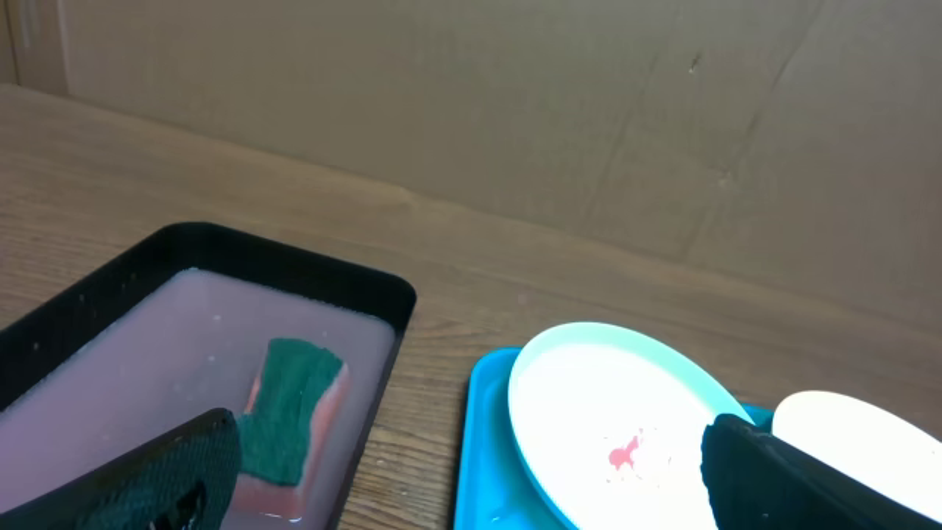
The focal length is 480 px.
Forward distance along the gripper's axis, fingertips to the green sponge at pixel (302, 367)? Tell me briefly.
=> Roughly 14.8 centimetres.
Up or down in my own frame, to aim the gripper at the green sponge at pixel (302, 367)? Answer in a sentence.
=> It's down in the gripper's frame.
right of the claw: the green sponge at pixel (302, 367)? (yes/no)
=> No
